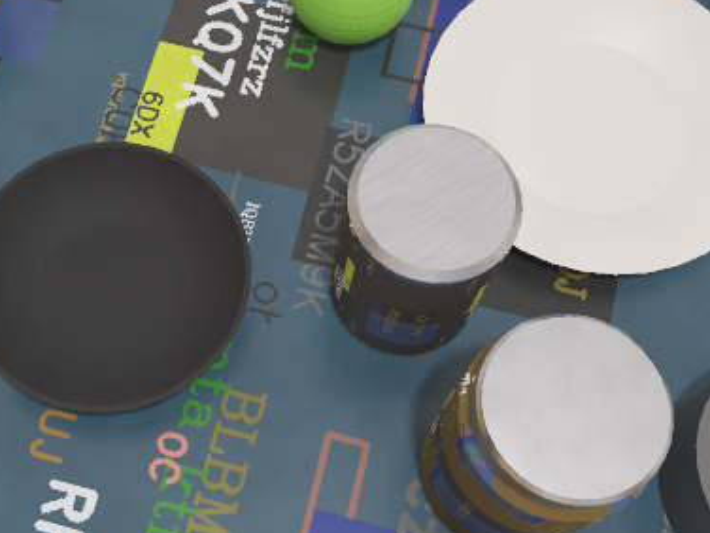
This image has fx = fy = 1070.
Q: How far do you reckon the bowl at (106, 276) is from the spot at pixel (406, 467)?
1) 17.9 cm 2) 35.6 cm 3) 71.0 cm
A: 1) 17.9 cm
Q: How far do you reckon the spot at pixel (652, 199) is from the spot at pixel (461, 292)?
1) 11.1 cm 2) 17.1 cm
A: 2) 17.1 cm
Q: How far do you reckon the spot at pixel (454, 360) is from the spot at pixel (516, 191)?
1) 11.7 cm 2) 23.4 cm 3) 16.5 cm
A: 1) 11.7 cm
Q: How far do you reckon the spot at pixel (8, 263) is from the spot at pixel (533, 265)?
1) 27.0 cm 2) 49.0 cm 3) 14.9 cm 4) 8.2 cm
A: 1) 27.0 cm
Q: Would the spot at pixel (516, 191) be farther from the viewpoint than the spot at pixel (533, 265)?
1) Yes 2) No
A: 2) No
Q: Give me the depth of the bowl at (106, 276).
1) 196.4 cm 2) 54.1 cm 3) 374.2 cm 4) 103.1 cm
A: 2) 54.1 cm
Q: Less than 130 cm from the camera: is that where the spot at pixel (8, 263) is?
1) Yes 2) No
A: 1) Yes
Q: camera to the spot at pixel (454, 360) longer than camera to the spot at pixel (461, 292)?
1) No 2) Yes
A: 2) Yes
